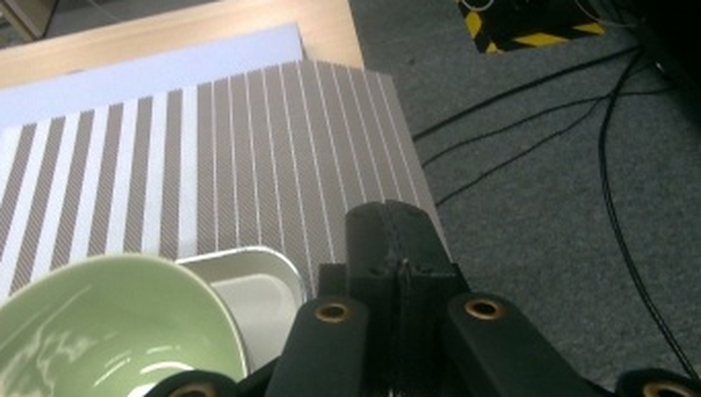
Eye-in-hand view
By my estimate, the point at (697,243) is 35 inches from the camera.
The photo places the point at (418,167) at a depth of 12 inches.
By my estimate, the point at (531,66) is 48 inches from the camera.
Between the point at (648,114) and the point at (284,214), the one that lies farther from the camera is the point at (648,114).
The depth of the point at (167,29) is 16 inches.
